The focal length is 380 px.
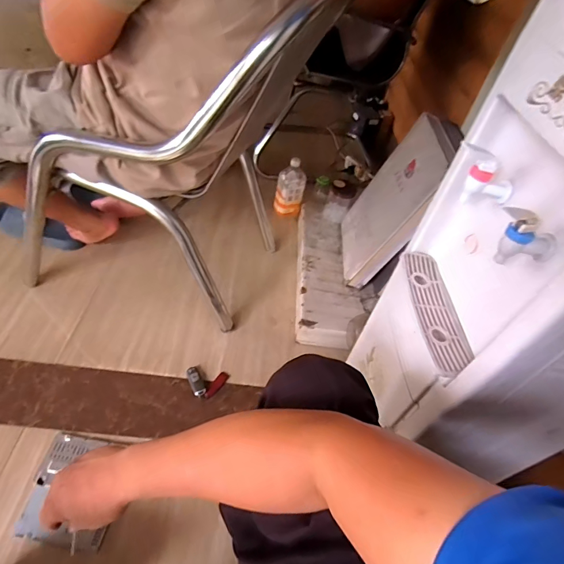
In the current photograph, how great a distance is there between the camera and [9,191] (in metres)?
0.857

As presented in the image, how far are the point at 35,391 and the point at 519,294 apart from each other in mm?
958

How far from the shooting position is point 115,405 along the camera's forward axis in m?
0.864

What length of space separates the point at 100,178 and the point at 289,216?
0.834m

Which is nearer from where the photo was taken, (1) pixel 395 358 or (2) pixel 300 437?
(2) pixel 300 437

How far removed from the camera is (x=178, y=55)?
0.579 meters

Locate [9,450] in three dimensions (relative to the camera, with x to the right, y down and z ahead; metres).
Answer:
(-0.548, 0.340, 0.763)

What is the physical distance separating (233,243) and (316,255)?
0.300 metres

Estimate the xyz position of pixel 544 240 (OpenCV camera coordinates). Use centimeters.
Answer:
(27.5, -4.4, 39.7)

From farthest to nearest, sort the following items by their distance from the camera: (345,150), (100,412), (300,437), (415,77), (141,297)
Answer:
1. (345,150)
2. (415,77)
3. (141,297)
4. (100,412)
5. (300,437)

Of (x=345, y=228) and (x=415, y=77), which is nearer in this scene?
(x=345, y=228)

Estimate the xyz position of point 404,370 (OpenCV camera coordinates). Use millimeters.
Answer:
(192, 139, 595)

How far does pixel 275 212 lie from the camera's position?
1.475 meters

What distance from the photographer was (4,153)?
0.744 metres

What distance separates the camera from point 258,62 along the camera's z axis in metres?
0.527

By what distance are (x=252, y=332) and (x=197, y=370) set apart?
0.192m

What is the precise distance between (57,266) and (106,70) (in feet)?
2.282

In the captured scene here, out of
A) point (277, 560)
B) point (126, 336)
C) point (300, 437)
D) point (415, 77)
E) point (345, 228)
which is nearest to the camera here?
point (300, 437)

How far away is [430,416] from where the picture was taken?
53.9 centimetres

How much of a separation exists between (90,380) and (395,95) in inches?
74.59

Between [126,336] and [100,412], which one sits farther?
[126,336]

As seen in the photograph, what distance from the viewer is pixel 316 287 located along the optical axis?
109.5 centimetres

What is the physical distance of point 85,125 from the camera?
67.5 cm
